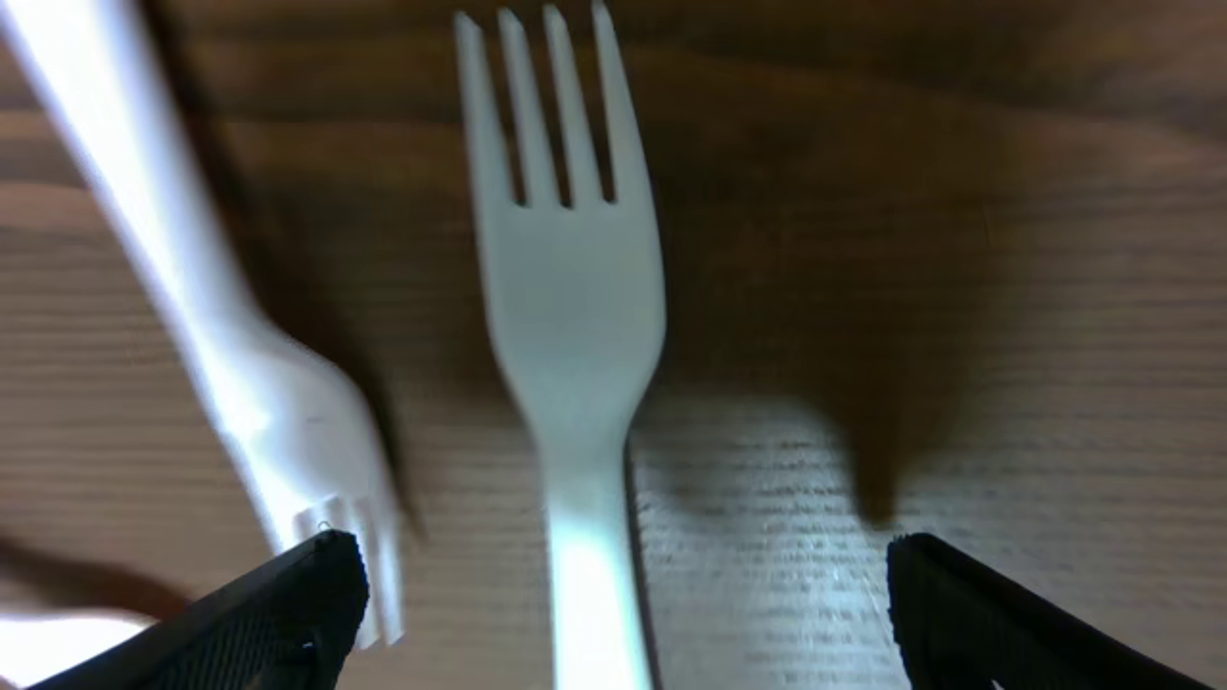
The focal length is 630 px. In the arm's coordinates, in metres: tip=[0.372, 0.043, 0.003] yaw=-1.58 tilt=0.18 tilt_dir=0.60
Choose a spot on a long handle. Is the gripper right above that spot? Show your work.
Long handle: at (599, 625)
Where the gripper would land: (617, 535)
Error right in the picture: about -0.003 m
Error up in the picture: about -0.019 m
Picture right, in the arm's axes = (cos(yaw), sin(yaw)) = (cos(-1.58), sin(-1.58)) = (-0.009, -1.000)
Picture up, in the arm's axes = (-sin(yaw), cos(yaw)) = (1.000, -0.009)
Move = error right * picture right + error up * picture up = -0.003 * (-0.009, -1.000) + (-0.019) * (1.000, -0.009) = (-0.019, 0.003) m
New position = tip + move = (0.372, 0.043) + (-0.019, 0.003) = (0.353, 0.046) m
Distance to move = sqrt((-0.019)^2 + 0.003^2) = 0.019 m
Lined up (within 0.02 m)? 0.019 < 0.02, so yes
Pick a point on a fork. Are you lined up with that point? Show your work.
Fork: at (572, 275)
Where the gripper would land: (617, 535)
Error right in the picture: about -0.007 m
Error up in the picture: about 0.043 m
Picture right, in the arm's axes = (cos(yaw), sin(yaw)) = (cos(-1.58), sin(-1.58)) = (-0.009, -1.000)
Picture up, in the arm's axes = (-sin(yaw), cos(yaw)) = (1.000, -0.009)
Move = error right * picture right + error up * picture up = -0.007 * (-0.009, -1.000) + 0.043 * (1.000, -0.009) = (0.043, 0.007) m
New position = tip + move = (0.372, 0.043) + (0.043, 0.007) = (0.415, 0.050) m
Distance to move = sqrt(0.043^2 + 0.007^2) = 0.044 m
Lined up (within 0.02 m)? 0.044 >= 0.02, so no
